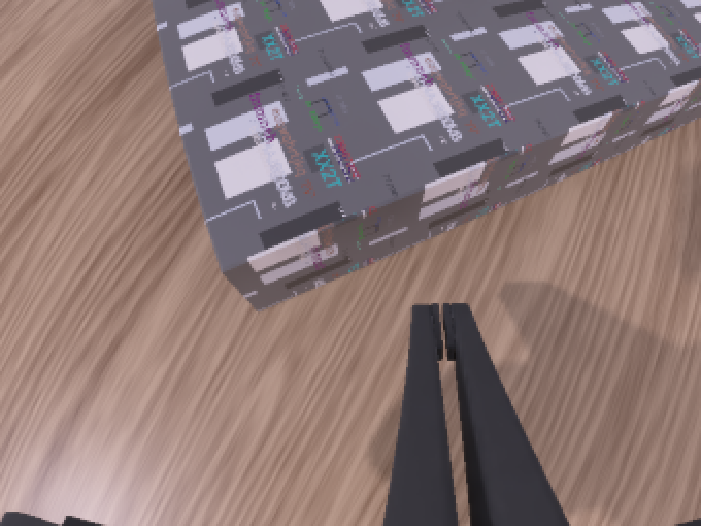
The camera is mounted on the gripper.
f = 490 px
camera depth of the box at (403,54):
14.2 centimetres
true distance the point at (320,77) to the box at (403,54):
2.7 centimetres
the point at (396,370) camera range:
15.7 centimetres
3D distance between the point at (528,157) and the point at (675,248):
8.6 centimetres
